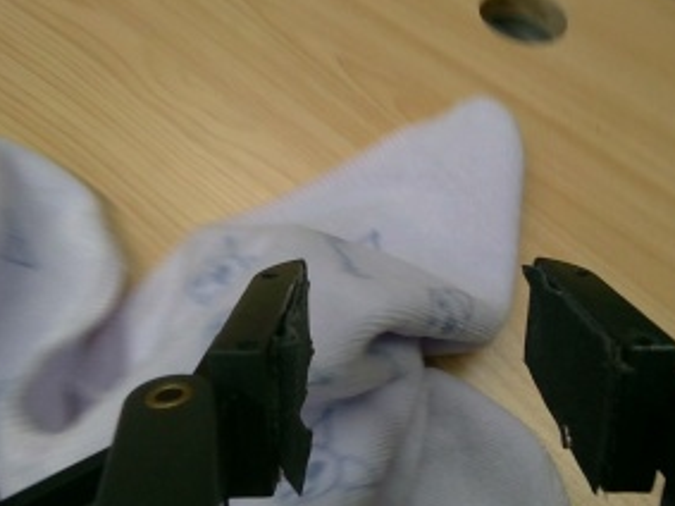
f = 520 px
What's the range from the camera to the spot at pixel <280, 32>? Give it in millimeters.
270 millimeters

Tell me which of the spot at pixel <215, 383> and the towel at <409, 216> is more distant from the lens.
The towel at <409, 216>

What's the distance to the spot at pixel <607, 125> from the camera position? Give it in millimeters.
241 millimeters

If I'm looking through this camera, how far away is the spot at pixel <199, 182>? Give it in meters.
0.221 meters

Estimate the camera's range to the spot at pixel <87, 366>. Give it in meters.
0.181 meters

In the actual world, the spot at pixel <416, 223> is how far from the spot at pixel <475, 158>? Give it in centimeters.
4.3 centimeters

